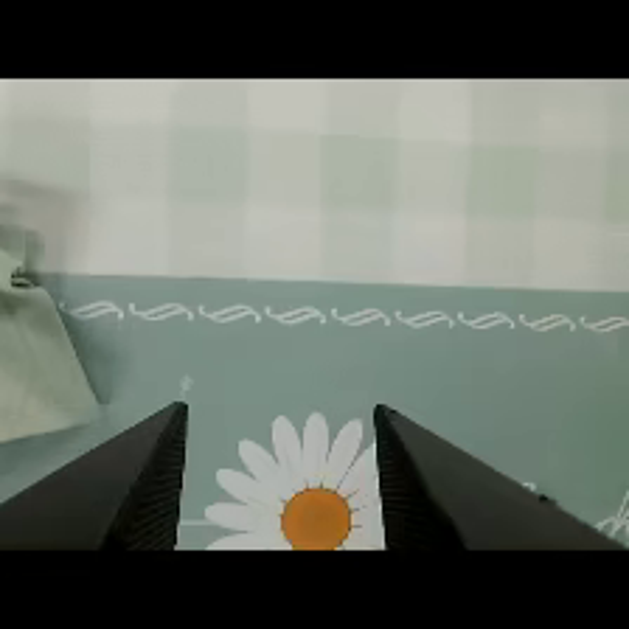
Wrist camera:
What's the camera depth reading for pixel (577, 217)? -> 37.8 cm.
Find the distance between pixel (65, 265) and the camera. -> 34.6 cm.
Checking: how far is pixel (338, 217) from my camera right now? -> 36.2 cm.
please estimate depth for pixel (119, 315) -> 35.0 cm.
How far are pixel (338, 217) and pixel (313, 324) from each other? -> 5.9 cm.
How far away does pixel (313, 324) sit from the point where this was shot? -> 36.3 cm.
checking depth order, pixel (402, 282) or pixel (105, 461) nearer the camera? -> Pixel (105, 461).
